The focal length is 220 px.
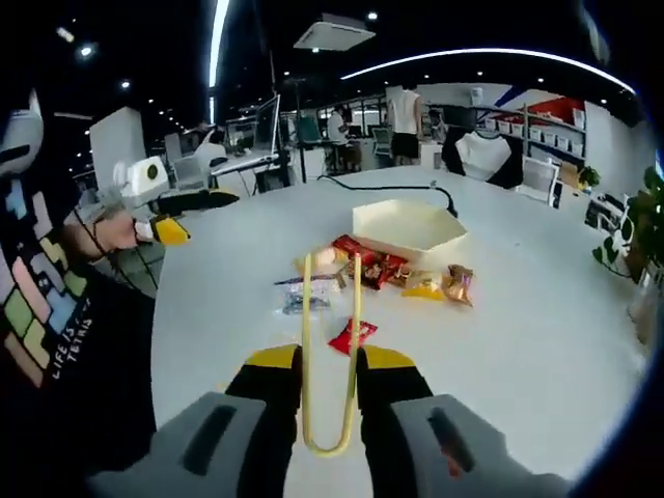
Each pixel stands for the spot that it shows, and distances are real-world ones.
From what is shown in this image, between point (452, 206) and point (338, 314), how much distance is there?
1.193 ft

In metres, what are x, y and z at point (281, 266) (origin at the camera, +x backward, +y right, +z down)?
(-0.319, -0.071, 0.028)

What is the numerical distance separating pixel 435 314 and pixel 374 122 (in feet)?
19.952

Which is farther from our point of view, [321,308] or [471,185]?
[471,185]

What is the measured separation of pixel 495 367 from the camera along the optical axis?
136mm

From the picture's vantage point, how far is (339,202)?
0.556 meters

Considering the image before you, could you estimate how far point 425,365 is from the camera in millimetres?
160

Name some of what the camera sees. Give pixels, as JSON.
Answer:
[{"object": "small red packet", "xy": [346, 336]}]

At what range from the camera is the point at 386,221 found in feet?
1.399

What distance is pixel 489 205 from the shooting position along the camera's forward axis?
0.501 metres

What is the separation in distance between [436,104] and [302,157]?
14.969ft

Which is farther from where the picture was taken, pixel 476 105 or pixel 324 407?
pixel 476 105

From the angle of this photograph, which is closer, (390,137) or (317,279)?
(317,279)

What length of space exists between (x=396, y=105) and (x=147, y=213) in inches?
125.46

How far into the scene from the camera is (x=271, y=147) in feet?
2.399

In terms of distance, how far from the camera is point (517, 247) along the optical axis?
0.995 ft

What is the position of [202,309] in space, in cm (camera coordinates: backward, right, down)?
(-24.1, -16.3, 8.1)

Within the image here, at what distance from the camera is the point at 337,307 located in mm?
231
